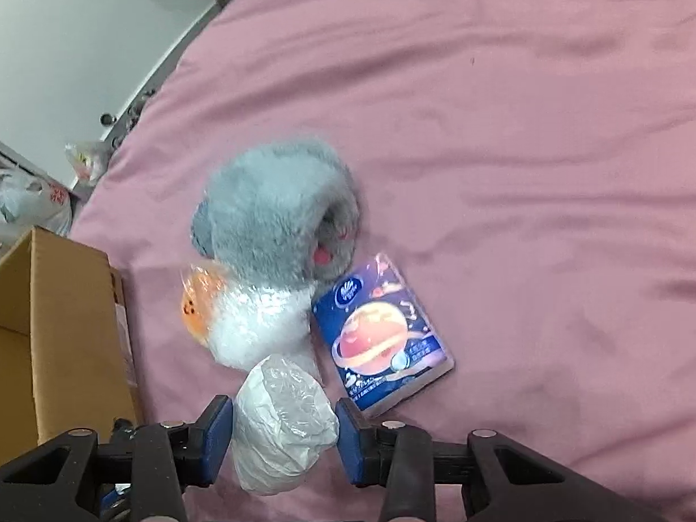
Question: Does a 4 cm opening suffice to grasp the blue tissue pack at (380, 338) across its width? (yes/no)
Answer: no

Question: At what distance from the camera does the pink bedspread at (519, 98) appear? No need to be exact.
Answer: roughly 22 cm

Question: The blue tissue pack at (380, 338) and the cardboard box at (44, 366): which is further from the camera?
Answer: the cardboard box

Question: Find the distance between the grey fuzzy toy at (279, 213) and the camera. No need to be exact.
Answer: roughly 20 cm

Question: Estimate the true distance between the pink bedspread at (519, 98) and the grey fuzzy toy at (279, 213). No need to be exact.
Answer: roughly 18 cm

